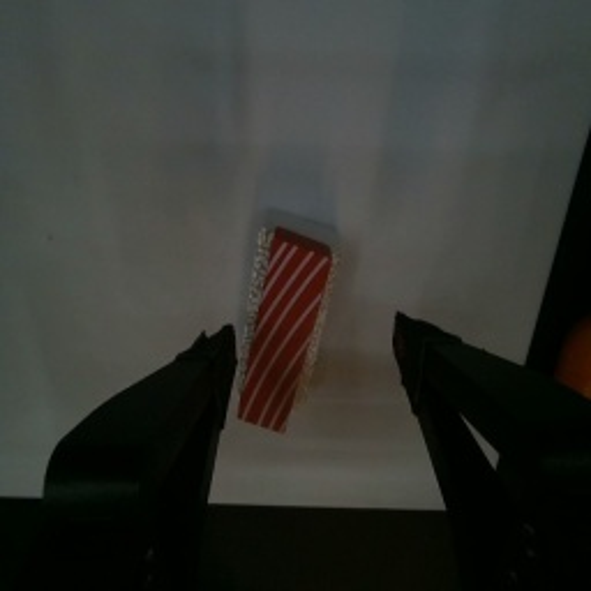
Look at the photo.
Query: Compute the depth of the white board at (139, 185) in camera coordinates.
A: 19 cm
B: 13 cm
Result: A
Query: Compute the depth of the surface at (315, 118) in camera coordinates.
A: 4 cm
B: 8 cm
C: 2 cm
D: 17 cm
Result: D
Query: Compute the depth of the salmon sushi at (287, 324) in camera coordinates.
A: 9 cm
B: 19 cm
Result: B
